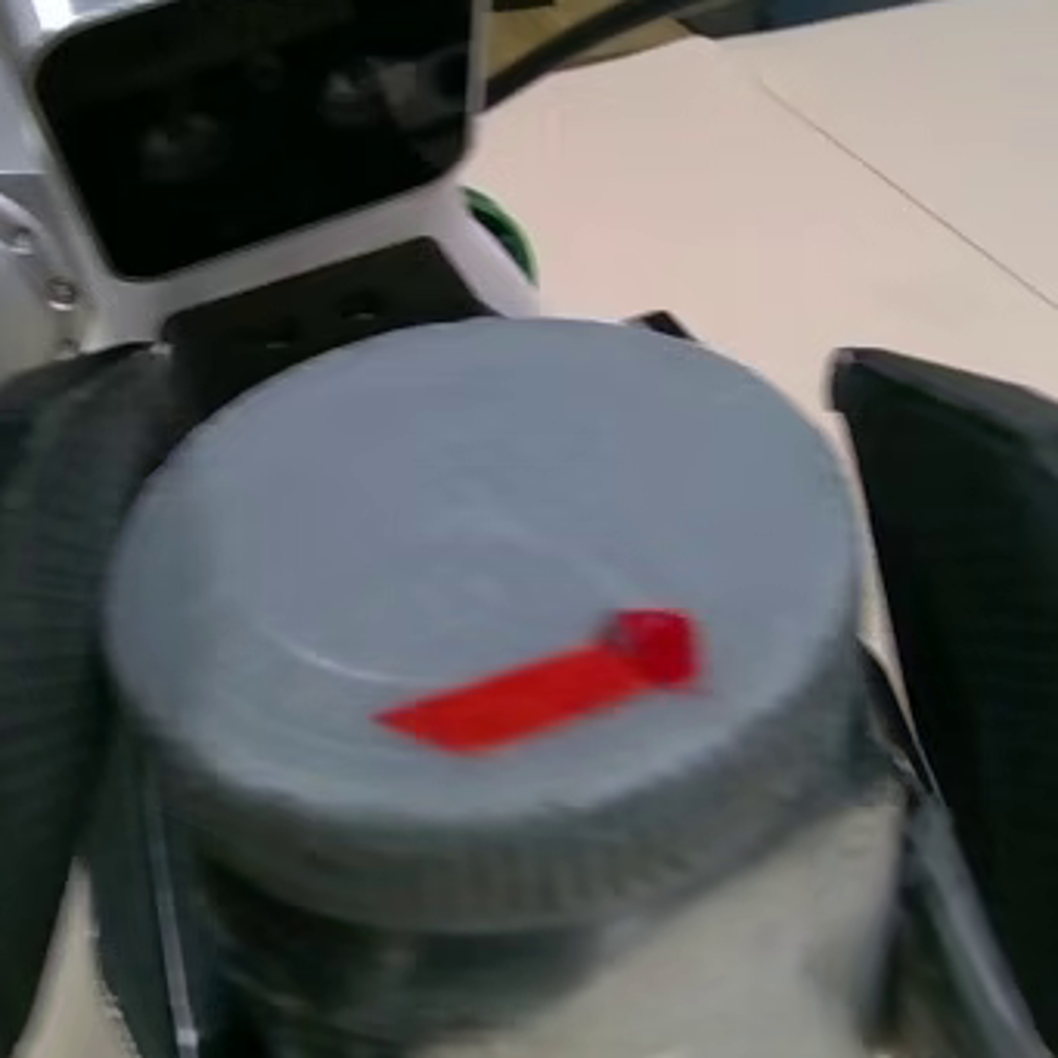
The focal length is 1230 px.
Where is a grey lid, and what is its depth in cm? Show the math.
Location: (426, 513)
Opposite edges: (110, 625), (854, 625)
Size in pixels = 854 − 110 = 744 px
Actual size ≈ 4.3 cm
Depth = focal length × actual size / size in pixels = 1230 × 4.3 / 744 = 7.1 cm
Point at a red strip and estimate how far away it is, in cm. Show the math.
Location: (646, 653)
Opposite edges: (404, 732), (696, 636)
Size in pixels = √((696 − 404)² + (732 − 636)²) = 307 px
Actual size ≈ 1.6 cm
Depth = focal length × actual size / size in pixels = 1230 × 1.6 / 307 = 6.4 cm
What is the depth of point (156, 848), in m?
0.076
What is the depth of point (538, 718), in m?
0.062
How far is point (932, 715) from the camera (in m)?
0.074
